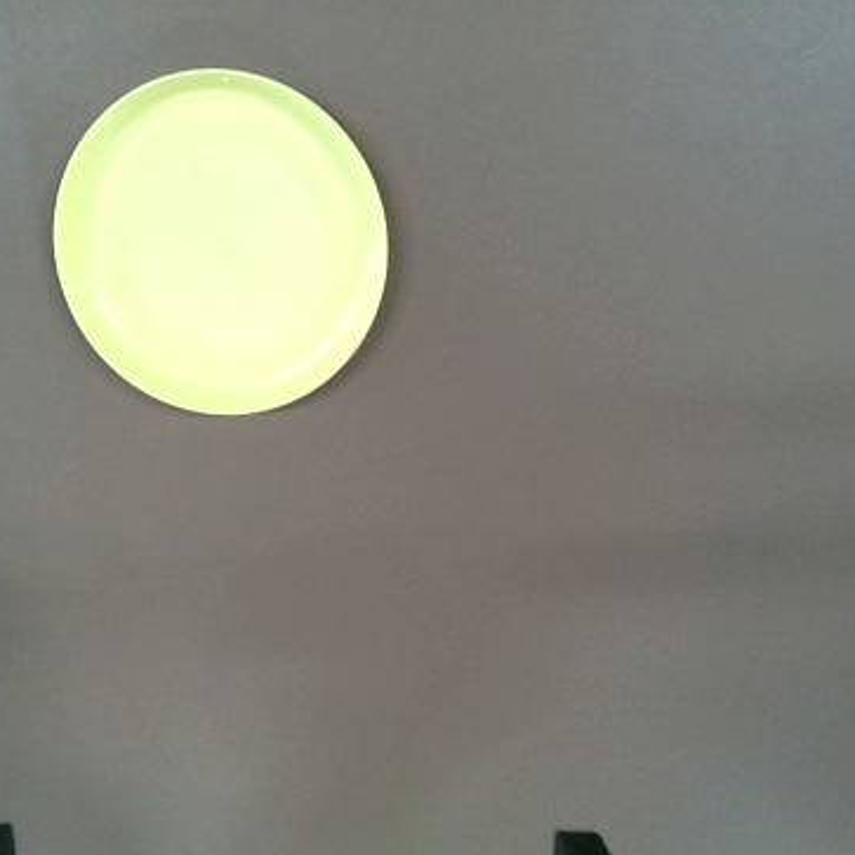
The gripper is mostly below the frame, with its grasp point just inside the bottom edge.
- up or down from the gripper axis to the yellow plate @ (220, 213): up
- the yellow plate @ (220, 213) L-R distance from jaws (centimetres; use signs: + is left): 6.1
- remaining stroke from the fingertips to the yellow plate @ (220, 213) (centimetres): 37.2
